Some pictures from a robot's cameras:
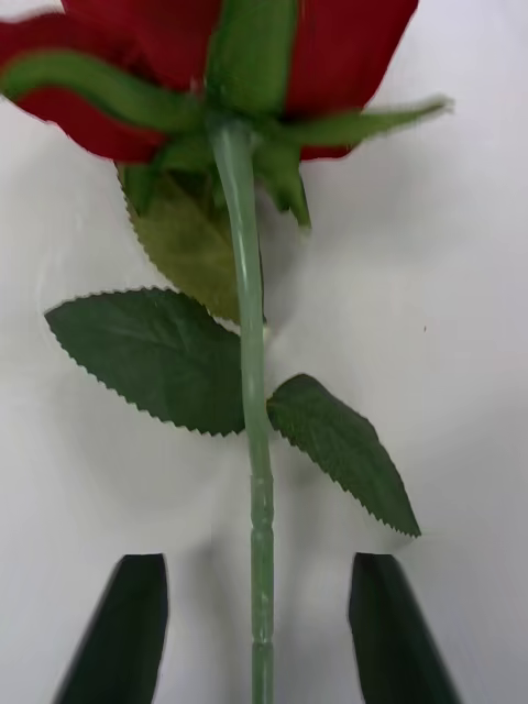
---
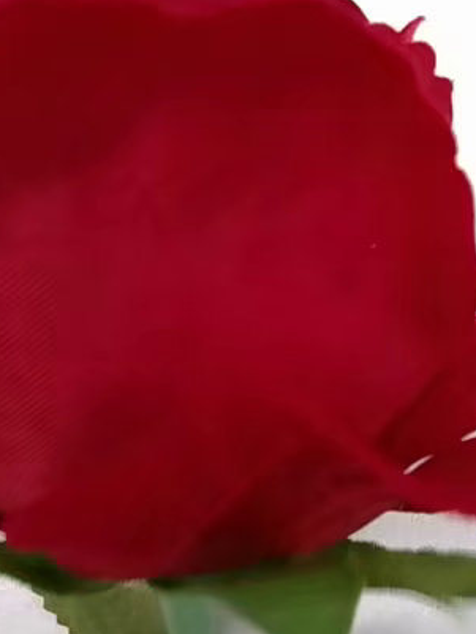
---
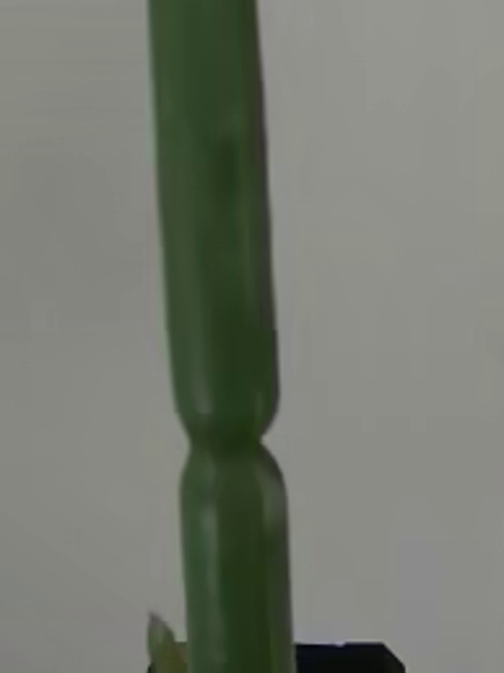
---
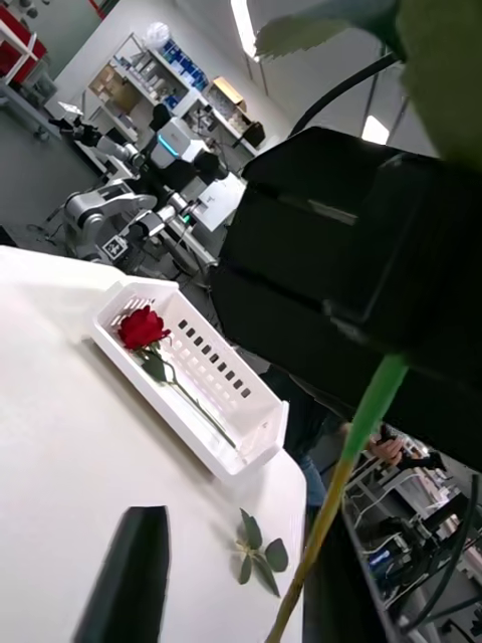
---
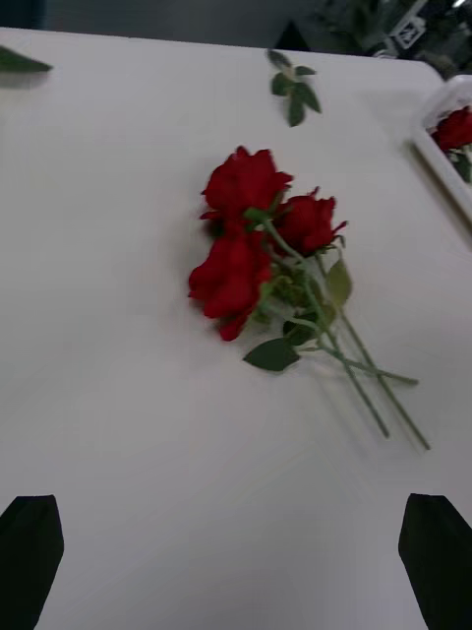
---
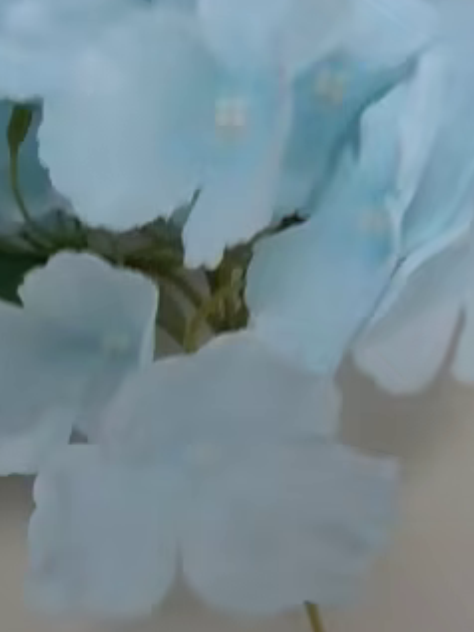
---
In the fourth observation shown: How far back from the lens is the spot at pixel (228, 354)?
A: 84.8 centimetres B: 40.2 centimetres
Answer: A
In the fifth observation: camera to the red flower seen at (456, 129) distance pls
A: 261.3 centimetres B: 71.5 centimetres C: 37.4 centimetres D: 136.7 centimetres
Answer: B
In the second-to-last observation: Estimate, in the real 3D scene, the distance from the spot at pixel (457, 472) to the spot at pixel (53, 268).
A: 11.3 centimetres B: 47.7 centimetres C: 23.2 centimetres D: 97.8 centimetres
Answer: B
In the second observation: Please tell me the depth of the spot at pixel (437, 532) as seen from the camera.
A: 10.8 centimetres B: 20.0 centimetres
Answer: A
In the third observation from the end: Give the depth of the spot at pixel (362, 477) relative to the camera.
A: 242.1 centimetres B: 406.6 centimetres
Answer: B
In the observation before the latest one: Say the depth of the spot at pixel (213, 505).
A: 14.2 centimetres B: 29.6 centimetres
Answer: B
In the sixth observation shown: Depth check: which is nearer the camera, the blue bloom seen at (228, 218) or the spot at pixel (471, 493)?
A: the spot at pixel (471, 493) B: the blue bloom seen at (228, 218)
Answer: B
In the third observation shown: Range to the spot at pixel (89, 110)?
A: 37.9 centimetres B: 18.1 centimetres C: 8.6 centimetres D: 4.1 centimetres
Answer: A
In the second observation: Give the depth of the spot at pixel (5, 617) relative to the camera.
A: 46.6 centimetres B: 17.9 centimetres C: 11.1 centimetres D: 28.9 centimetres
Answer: C
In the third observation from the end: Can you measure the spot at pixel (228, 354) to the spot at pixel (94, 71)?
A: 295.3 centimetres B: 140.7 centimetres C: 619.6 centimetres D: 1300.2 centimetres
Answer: C
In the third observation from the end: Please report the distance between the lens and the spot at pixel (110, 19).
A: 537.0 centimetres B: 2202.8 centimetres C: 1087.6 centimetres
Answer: A
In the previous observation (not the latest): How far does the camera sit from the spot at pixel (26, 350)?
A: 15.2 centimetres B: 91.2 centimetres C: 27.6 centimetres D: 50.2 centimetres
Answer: C
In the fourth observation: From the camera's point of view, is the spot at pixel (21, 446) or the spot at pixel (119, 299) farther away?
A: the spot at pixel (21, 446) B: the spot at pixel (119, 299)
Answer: B
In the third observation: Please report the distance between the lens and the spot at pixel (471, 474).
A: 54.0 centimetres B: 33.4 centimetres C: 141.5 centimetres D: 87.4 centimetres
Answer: B
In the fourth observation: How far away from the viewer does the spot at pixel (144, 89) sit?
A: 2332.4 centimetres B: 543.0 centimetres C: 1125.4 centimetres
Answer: B
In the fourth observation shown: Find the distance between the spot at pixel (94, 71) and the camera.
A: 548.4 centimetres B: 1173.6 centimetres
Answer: A
